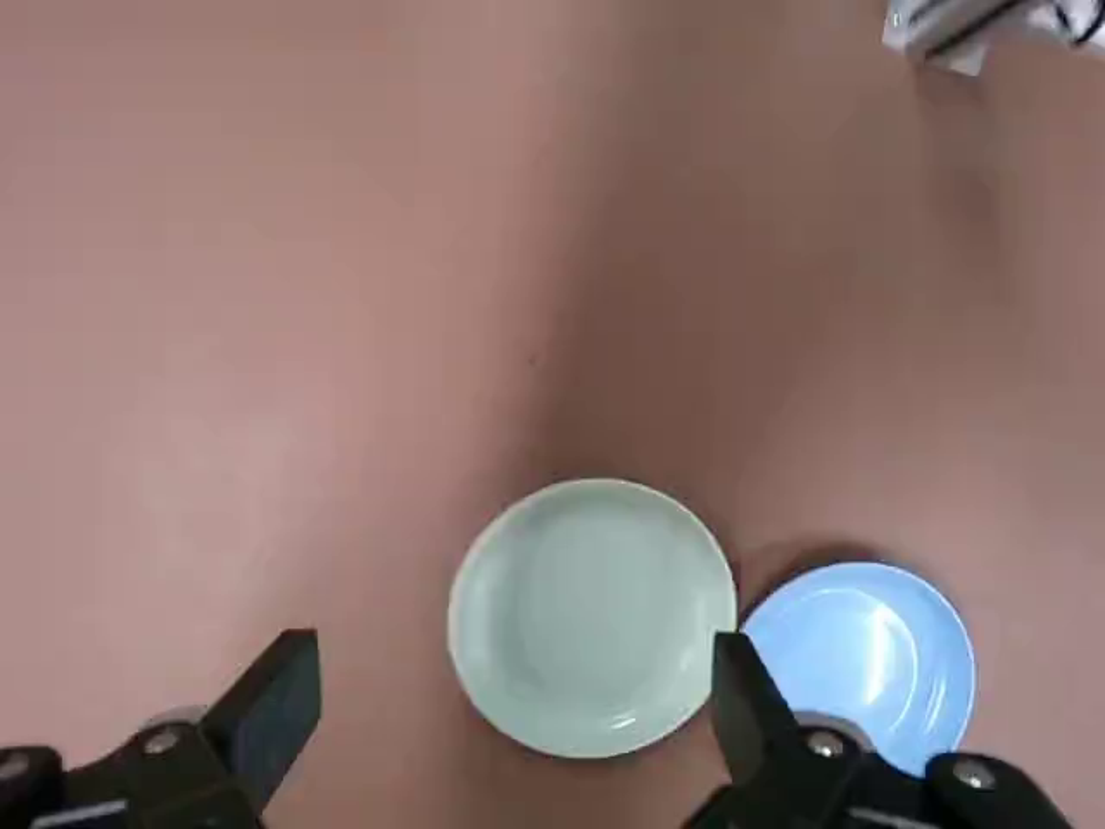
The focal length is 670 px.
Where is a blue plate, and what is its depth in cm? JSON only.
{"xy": [860, 643], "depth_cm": 50.4}
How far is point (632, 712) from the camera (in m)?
0.50
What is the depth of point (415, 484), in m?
0.47
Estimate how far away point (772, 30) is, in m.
0.47
